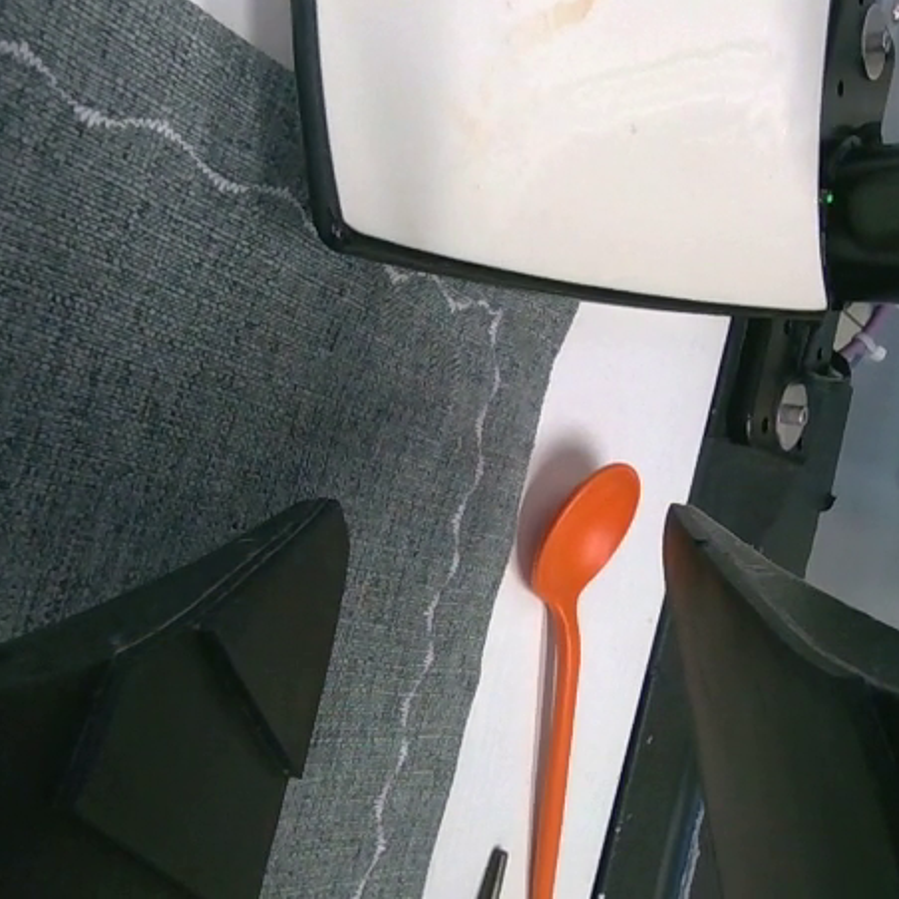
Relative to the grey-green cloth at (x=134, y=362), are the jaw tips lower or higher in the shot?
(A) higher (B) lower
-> B
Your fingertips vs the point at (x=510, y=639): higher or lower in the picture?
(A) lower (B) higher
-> B
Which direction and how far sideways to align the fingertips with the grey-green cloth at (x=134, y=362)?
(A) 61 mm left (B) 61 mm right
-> A
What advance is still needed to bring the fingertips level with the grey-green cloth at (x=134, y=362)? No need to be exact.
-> 6 mm
